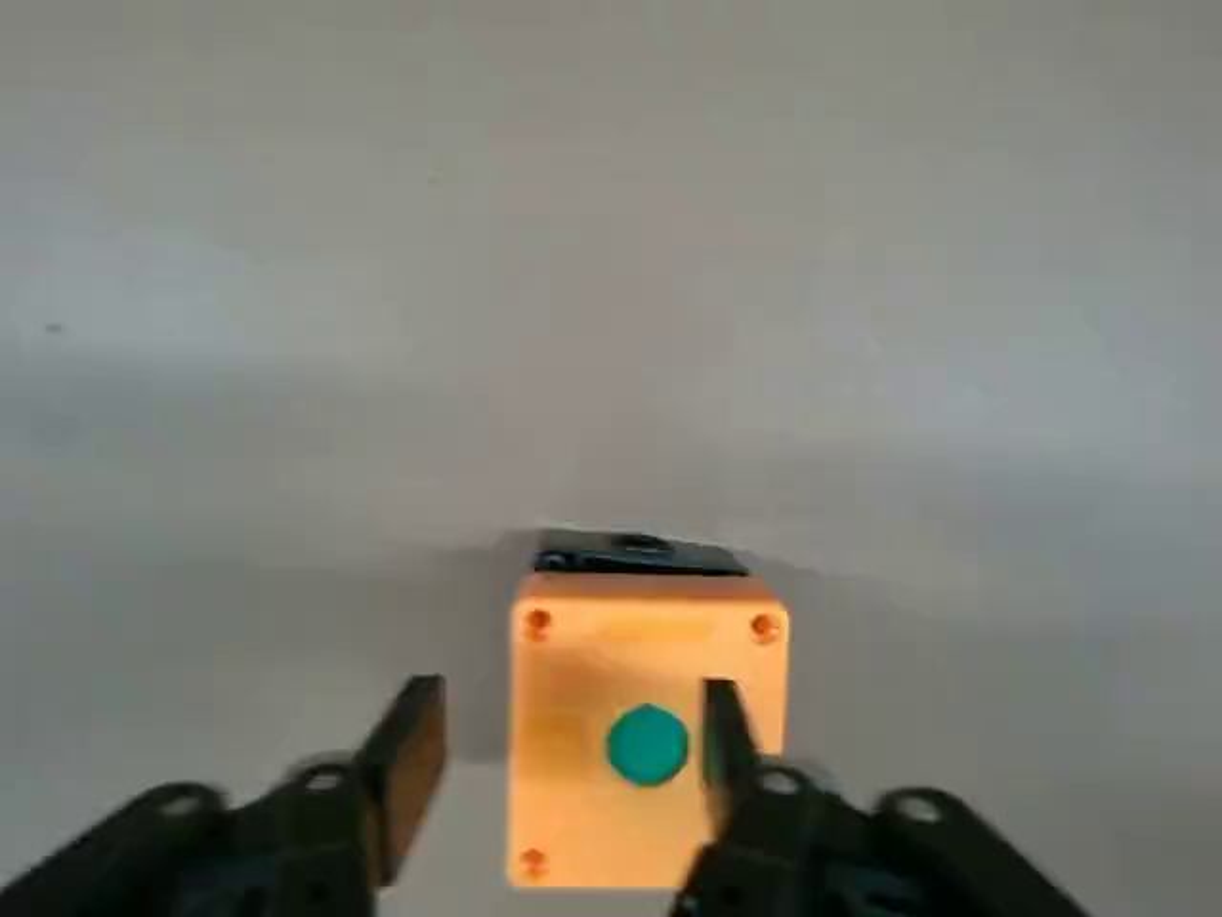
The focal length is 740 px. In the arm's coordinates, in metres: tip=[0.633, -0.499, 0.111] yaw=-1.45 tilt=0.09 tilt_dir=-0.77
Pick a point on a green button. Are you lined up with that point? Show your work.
Green button: at (646, 740)
Where the gripper would land: (575, 661)
Offset right in the picture ≈ 0.018 m
Offset up in the picture ≈ -0.020 m
Picture right, in the arm's axes = (cos(yaw), sin(yaw)) = (cos(-1.45), sin(-1.45)) = (0.121, -0.993)
Picture up, in the arm's axes = (-sin(yaw), cos(yaw)) = (0.993, 0.121)
Move = offset right × picture right + offset up × picture up = 0.018 × (0.121, -0.993) + (-0.020) × (0.993, 0.121) = (-0.018, -0.020) m
Goal = tip + move = (0.633, -0.499) + (-0.018, -0.020) = (0.615, -0.519) m
Distance to move = √((-0.018)² + (-0.020)²) = 0.027 m
Lined up (within 0.02 m)? 0.027 ≥ 0.02, so no
